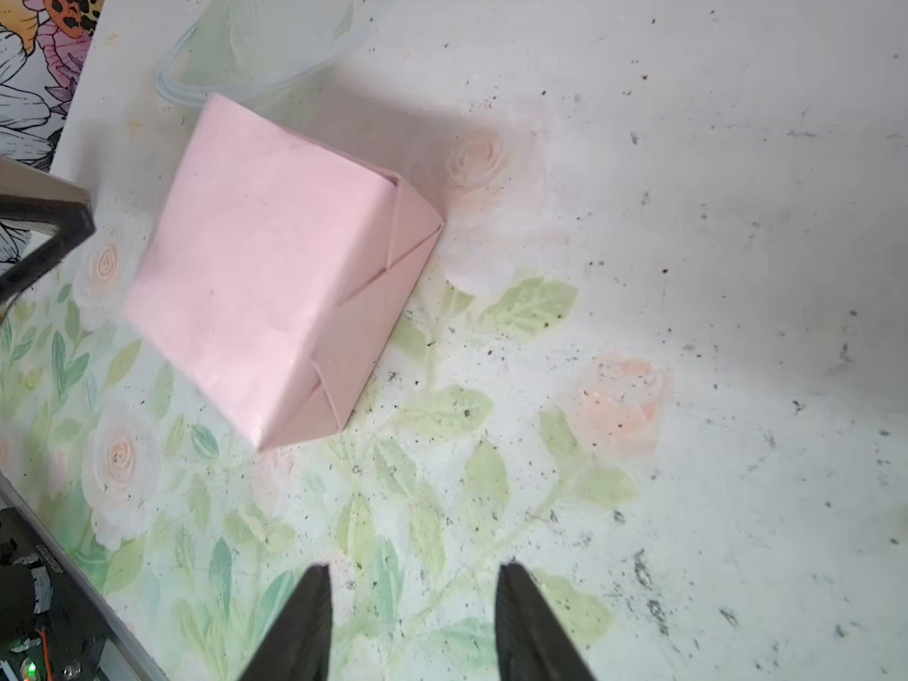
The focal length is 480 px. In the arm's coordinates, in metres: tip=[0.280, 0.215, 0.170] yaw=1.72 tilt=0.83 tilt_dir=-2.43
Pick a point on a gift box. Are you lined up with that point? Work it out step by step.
Gift box: at (294, 237)
Where the gripper would land, going straight down: (574, 491)
Gap right in the image ≈ -0.107 m
Gap up in the image ≈ 0.113 m
Image right, in the arm's axes = (cos(yaw), sin(yaw)) = (cos(1.72), sin(1.72)) = (-0.149, 0.989)
Image up, in the arm's axes = (-sin(yaw), cos(yaw)) = (-0.989, -0.149)
Move = gap right × image right + gap up × image up = -0.107 × (-0.149, 0.989) + 0.113 × (-0.989, -0.149) = (-0.096, -0.123) m
Goal = tip + move = (0.280, 0.215) + (-0.096, -0.123) = (0.184, 0.092) m
Length of the move = √((-0.096)² + (-0.123)²) = 0.156 m
Lined up (within 0.02 m)? 0.156 ≥ 0.02, so no
